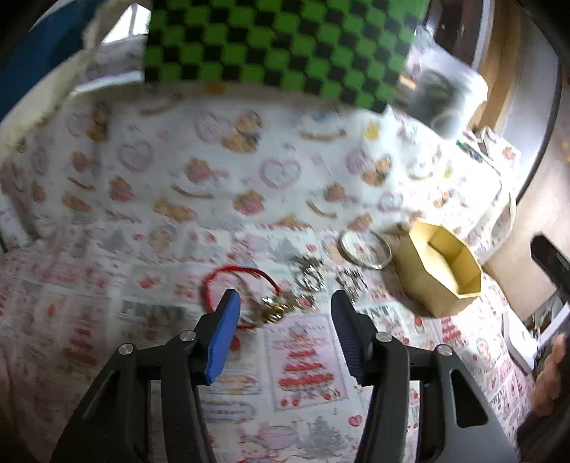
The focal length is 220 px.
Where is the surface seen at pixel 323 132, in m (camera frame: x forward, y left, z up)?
(0.162, -0.032, 0.086)

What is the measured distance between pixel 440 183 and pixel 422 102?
10.2cm

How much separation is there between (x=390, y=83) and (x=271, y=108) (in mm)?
90

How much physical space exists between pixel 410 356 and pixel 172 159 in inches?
7.82

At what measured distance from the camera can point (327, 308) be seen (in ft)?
0.572

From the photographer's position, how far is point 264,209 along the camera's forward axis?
0.709 ft

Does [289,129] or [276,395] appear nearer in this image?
[276,395]

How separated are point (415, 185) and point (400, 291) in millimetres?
120

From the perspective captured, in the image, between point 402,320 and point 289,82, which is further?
point 402,320

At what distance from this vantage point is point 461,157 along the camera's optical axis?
18.5 centimetres

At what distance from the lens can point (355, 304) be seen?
0.183m

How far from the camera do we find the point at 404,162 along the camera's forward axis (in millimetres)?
189

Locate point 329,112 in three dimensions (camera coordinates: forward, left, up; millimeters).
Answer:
(148, -36, 98)

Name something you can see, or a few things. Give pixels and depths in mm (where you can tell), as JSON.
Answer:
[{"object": "patterned cloth", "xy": [178, 178], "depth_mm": 171}, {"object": "plain silver bangle", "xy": [364, 249]}]

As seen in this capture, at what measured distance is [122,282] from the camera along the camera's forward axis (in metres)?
0.140

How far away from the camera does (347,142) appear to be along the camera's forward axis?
170mm

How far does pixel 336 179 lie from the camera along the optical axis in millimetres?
199

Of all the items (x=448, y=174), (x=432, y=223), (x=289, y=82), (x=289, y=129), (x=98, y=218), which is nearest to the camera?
(x=289, y=82)
